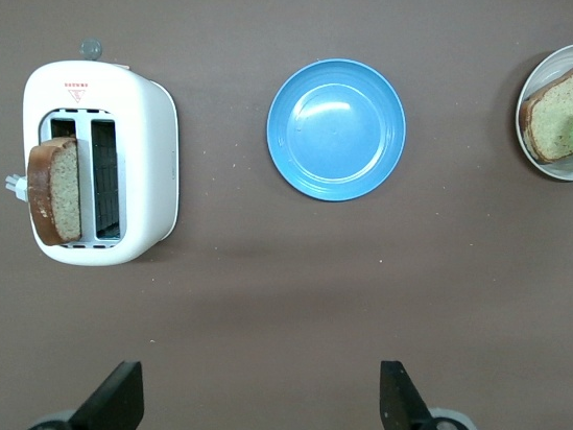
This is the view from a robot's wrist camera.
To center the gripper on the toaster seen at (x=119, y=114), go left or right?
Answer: left
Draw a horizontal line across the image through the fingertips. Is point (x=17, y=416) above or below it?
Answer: below
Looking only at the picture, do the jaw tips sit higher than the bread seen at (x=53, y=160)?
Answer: no
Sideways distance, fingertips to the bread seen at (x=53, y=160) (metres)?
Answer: left: 0.21 m
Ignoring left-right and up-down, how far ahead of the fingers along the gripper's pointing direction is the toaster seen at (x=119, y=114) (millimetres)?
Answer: 273 mm
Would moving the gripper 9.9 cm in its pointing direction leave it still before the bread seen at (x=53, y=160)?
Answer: yes
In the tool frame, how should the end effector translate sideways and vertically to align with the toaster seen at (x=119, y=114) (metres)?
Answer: left: 0.17 m / up: 0.15 m
